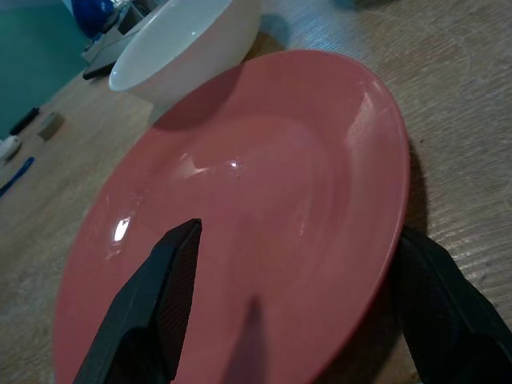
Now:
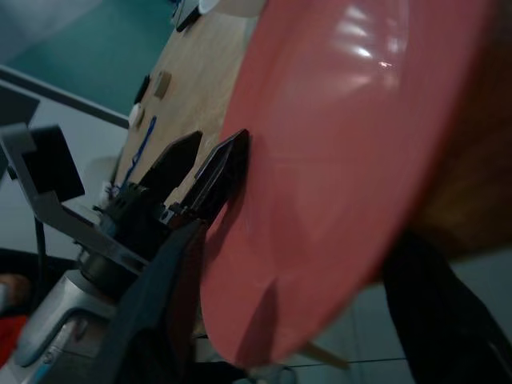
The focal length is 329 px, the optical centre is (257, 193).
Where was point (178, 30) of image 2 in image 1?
[85, 77]
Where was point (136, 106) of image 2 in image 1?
[12, 137]
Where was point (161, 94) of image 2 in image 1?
[46, 135]
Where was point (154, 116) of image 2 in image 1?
[32, 157]
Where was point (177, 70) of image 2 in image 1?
[73, 116]
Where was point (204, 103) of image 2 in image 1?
[94, 166]
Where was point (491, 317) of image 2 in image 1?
on the gripper
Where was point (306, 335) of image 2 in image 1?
on the gripper
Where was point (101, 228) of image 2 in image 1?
out of view
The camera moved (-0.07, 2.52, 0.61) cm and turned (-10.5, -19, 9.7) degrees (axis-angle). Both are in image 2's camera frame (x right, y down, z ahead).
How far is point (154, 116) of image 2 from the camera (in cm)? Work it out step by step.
Same point in image 1: (32, 157)
Lens distortion: small
Without the rotation = (32, 157) rotated by (10.5, 19, -9.7) degrees = (156, 130)
Shift in y = 130 - 116 = 14 px
Pixels from centre = 130 - 193 = -63 px
Depth = (focal length * move down - pixels from centre * move ahead) / shift = (329 * 2.52 - (-63) * 0.61) / 14 = (829.08 - (-38.43)) / 14 = 867.51 / 14 = 62.0 cm
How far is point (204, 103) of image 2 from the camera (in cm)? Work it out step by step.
Same point in image 1: (94, 166)
Lens distortion: small
Without the rotation = (94, 166) rotated by (10.5, 19, -9.7) degrees = (205, 127)
Shift in y = 127 - 103 = 24 px
Pixels from centre = 127 - 193 = -66 px
Depth = (focal length * move down - pixels from centre * move ahead) / shift = (329 * 2.52 - (-66) * 0.61) / 24 = (829.08 - (-40.26)) / 24 = 869.34 / 24 = 36.2 cm
